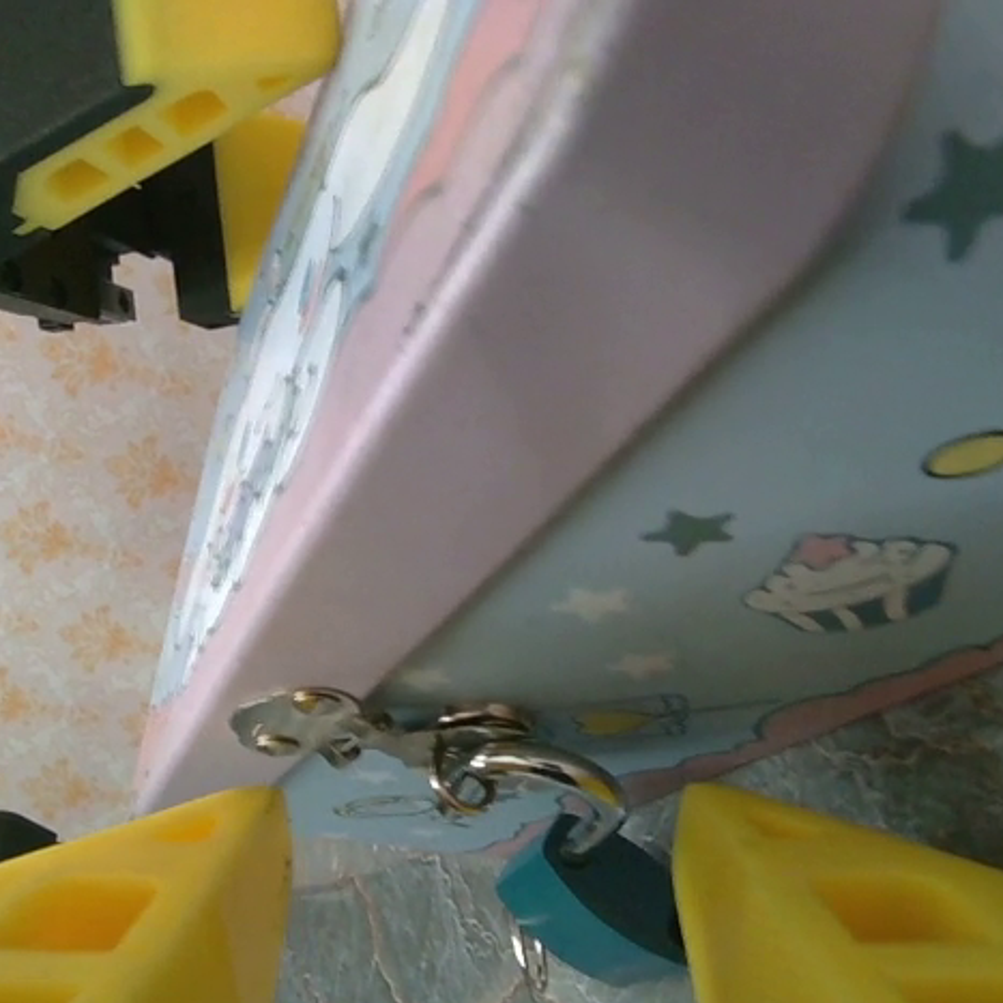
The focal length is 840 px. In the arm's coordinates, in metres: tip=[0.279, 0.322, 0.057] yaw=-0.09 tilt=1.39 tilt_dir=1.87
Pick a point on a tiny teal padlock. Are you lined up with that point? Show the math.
Tiny teal padlock: at (591, 903)
Going straight down, the gripper lands at: (484, 824)
Error right in the image ≈ -0.015 m, after correcting for the viewing angle (in raw pixels, the point is right of the landing spot)
Error up in the image ≈ -0.002 m
Image right, in the arm's axes = (cos(yaw), sin(yaw)) = (cos(-0.09), sin(-0.09)) = (0.996, -0.090)
Image up, in the arm's axes = (-sin(yaw), cos(yaw)) = (0.090, 0.996)
Move = error right × image right + error up × image up = -0.015 × (0.996, -0.090) + (-0.002) × (0.090, 0.996) = (-0.015, -0.001) m
New position = tip + move = (0.279, 0.322) + (-0.015, -0.001) = (0.264, 0.321) m
Distance to move = √((-0.015)² + (-0.001)²) = 0.015 m
Lined up (within 0.02 m)? 0.015 < 0.02, so yes
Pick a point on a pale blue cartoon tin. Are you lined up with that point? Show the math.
Pale blue cartoon tin: at (817, 366)
Going straight down, the gripper lands at: (484, 824)
Error right in the image ≈ 0.063 m
Error up in the image ≈ 0.008 m
Image right, in the arm's axes = (cos(yaw), sin(yaw)) = (cos(-0.09), sin(-0.09)) = (0.996, -0.090)
Image up, in the arm's axes = (-sin(yaw), cos(yaw)) = (0.090, 0.996)
Move = error right × image right + error up × image up = 0.063 × (0.996, -0.090) + 0.008 × (0.090, 0.996) = (0.063, 0.002) m
New position = tip + move = (0.279, 0.322) + (0.063, 0.002) = (0.342, 0.324) m
Distance to move = √(0.063² + 0.002²) = 0.063 m
Lined up (within 0.02 m)? 0.063 ≥ 0.02, so no
